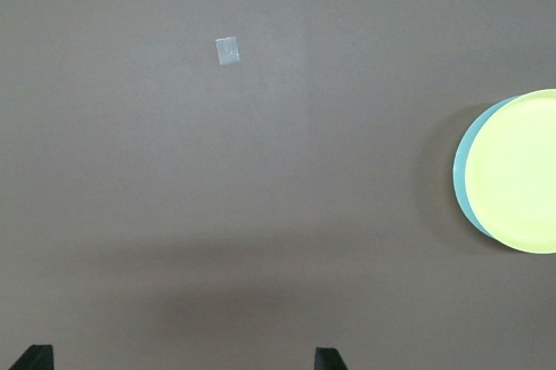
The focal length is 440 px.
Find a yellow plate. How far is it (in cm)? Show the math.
Position in the image: (520, 167)
Edge pixels: (519, 97), (519, 249)
Size in the image = 249 − 97 = 152 px
True size ≈ 17.4 cm
Depth = focal length × true size ÷ size in the image = 440 × 17.4 ÷ 152 = 50.4 cm
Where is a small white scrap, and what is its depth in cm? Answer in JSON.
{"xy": [228, 54], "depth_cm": 51.7}
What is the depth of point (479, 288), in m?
0.540
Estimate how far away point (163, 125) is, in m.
0.528
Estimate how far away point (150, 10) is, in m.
0.520
